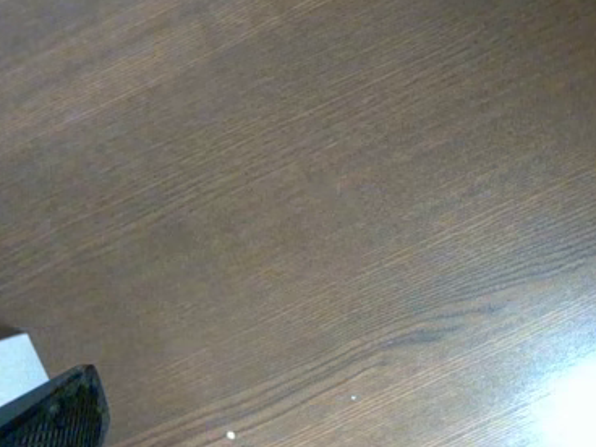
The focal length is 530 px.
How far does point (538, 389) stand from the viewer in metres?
0.387

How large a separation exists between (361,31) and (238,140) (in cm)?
12.9

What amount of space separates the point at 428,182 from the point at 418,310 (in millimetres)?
99

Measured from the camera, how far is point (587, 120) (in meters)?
0.386

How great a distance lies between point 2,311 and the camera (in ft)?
1.419

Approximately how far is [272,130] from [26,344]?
9.79 inches

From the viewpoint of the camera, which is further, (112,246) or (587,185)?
(112,246)

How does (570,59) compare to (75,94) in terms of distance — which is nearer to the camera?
(570,59)

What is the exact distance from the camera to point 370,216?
40.3cm

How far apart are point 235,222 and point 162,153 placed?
79 millimetres

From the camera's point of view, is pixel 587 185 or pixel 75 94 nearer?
pixel 587 185

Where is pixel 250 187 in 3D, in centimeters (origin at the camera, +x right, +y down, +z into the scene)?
(-3.6, -2.9, 41.4)

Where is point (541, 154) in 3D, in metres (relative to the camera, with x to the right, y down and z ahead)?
(0.190, -0.054, 0.390)

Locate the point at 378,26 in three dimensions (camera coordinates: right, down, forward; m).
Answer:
(0.064, -0.156, 0.405)

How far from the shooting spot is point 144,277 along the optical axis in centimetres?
42.1

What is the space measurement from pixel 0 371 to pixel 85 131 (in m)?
0.182

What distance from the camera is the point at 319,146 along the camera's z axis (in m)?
0.408

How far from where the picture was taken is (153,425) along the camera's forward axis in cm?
41.8

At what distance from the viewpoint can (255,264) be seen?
1.352 feet

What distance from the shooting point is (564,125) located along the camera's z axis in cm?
38.8

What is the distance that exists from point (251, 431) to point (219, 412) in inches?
1.13
